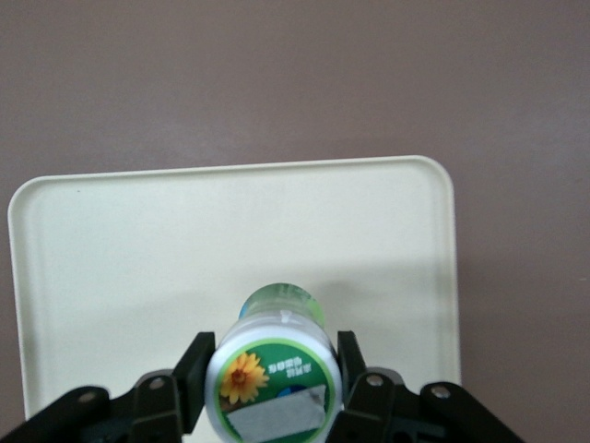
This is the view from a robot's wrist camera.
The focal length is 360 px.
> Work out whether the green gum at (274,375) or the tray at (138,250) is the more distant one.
the tray
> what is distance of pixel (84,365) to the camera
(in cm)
31.7cm
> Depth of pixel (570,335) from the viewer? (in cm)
33.2cm
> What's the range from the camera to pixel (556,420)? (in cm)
33.4cm
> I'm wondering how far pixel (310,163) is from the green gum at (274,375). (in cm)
21.0cm
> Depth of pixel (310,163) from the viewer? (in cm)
31.4cm
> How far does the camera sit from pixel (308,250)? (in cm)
32.0cm
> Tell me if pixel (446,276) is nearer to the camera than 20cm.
no
